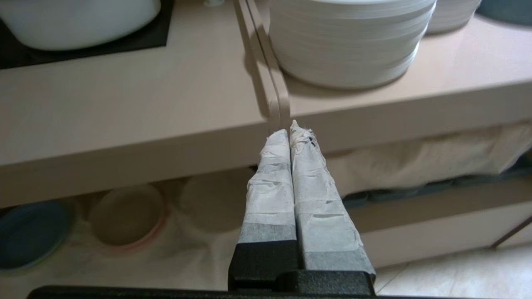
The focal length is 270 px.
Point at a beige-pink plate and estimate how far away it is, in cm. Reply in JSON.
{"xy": [126, 215], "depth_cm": 75.1}
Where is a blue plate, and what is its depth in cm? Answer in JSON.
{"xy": [29, 234], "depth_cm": 72.7}
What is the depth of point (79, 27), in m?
0.509
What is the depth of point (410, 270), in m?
1.038
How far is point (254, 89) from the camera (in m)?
0.417
